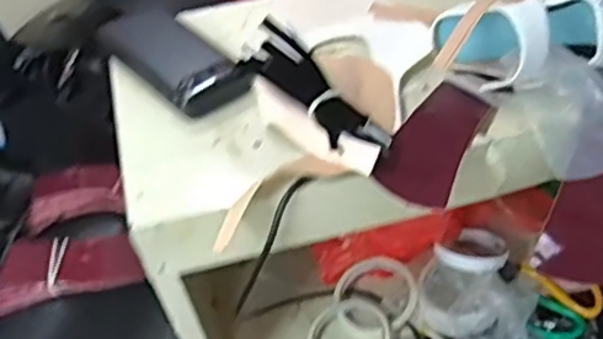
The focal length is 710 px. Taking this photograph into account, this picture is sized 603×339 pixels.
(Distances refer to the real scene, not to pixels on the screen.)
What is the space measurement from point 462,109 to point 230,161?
215 mm

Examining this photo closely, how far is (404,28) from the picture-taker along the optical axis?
2.391 feet

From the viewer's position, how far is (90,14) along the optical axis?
3.383 feet

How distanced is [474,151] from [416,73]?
5.05 inches

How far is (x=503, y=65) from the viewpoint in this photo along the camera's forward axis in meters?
0.631

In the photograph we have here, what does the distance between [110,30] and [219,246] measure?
0.279 meters

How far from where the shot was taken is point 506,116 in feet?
2.019

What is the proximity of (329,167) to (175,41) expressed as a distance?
24.0cm

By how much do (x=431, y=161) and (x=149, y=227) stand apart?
26.4cm

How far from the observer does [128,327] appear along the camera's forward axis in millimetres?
792

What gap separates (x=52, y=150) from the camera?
0.937 metres

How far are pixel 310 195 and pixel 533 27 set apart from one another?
232mm

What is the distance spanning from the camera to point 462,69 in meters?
0.676

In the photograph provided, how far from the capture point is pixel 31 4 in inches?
43.90

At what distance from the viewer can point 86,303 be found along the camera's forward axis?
30.95 inches

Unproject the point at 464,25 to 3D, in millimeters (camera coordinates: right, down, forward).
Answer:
(148, -129, 639)

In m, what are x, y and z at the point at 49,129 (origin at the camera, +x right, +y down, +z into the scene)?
(-0.309, -0.047, 0.950)

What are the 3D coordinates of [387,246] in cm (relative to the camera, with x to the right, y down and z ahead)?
(10.0, 8.9, 80.9)
